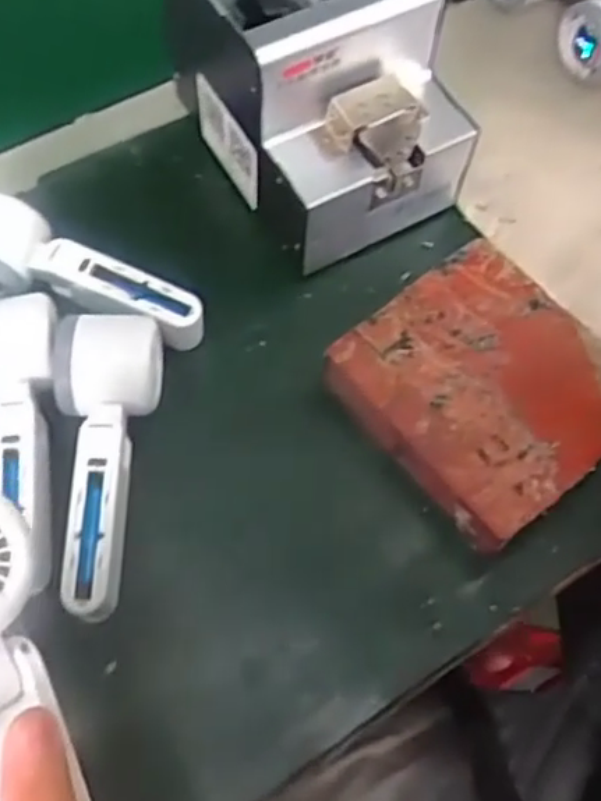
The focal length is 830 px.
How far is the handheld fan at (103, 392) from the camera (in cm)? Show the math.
Opposite edges: (103, 314), (103, 620)
True size ≈ 16.8 cm
Size in pixels = 620 − 314 = 306 px
Depth = focal length × true size / size in pixels = 830 × 16.8 / 306 = 45.6 cm
